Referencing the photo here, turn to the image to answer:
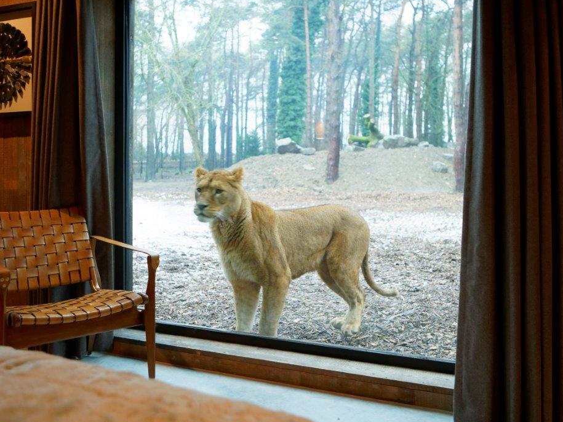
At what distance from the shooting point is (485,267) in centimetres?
211

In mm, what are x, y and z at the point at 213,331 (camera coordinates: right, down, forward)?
(-400, 702, 3071)

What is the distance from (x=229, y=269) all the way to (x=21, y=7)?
2.06 meters

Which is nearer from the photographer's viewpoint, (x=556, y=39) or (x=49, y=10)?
(x=556, y=39)

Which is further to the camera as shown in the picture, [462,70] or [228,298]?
[228,298]

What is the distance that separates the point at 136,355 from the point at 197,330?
38cm

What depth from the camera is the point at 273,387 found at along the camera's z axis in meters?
2.66

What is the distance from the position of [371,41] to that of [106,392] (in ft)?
7.81

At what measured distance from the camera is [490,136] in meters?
2.09

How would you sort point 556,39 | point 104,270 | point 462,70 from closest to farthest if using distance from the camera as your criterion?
point 556,39, point 462,70, point 104,270

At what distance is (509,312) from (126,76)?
254 centimetres

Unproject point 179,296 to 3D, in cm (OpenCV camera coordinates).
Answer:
(-62, 52, 319)

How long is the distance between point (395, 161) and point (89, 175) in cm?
167

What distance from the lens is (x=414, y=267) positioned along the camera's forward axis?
8.87ft

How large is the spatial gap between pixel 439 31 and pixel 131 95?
6.17 ft

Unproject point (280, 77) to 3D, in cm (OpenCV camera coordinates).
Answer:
(-1, -75, 288)

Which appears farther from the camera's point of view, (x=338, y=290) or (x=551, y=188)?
(x=338, y=290)

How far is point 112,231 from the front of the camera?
10.4 ft

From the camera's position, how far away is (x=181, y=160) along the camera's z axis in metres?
3.13

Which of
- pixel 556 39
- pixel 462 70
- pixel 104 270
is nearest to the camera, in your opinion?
pixel 556 39

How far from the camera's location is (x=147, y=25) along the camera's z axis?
323cm

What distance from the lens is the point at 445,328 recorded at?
2632mm

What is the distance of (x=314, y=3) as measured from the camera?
2.81m
